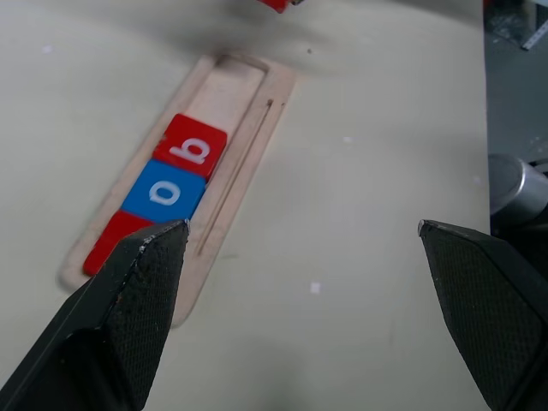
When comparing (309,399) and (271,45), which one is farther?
(271,45)

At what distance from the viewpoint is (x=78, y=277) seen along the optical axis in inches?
5.73

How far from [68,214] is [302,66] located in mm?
165

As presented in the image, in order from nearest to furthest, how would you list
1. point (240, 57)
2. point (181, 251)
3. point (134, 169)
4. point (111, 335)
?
1. point (111, 335)
2. point (181, 251)
3. point (134, 169)
4. point (240, 57)

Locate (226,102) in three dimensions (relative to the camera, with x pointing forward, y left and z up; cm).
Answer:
(20.2, 2.8, 6.2)

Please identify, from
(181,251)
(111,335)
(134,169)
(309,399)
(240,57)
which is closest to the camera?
(111,335)

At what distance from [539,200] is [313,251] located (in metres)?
0.285

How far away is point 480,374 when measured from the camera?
7.3cm

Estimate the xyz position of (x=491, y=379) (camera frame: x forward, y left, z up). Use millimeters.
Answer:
(69, -45, -36)

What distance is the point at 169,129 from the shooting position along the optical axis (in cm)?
18.0

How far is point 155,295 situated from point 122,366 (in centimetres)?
1.8

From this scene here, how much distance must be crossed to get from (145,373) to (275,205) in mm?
118

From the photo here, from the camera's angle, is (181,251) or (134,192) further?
(134,192)

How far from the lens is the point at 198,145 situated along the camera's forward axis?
7.11 inches

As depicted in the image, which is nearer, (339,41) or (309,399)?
(309,399)

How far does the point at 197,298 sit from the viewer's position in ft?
0.502

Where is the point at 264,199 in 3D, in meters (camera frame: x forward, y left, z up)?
(0.181, 0.005, 0.004)

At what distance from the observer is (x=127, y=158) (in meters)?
0.176

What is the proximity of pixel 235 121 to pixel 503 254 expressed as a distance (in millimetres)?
157

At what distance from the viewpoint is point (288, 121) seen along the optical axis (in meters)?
0.204

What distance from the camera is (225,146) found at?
0.189 metres

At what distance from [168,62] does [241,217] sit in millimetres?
112

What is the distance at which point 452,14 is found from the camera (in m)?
0.282
